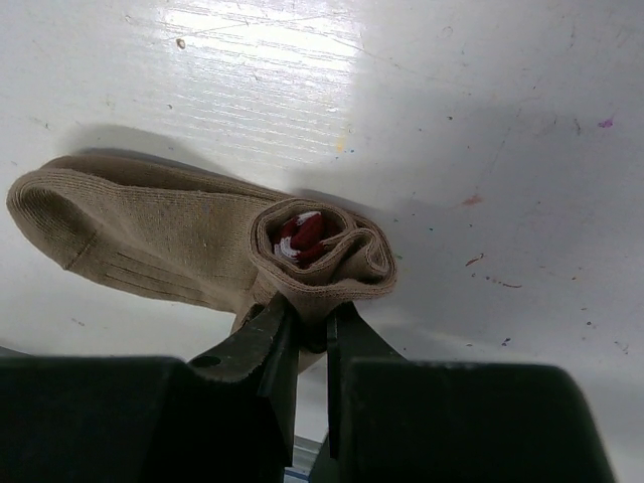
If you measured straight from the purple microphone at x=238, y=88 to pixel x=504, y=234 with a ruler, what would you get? This photo doesn't show any purple microphone.
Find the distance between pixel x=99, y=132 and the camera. Maybe 14.9 cm.
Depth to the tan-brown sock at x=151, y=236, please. Somewhere near 15.5 cm.
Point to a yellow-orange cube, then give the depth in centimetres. I can't spot any yellow-orange cube.
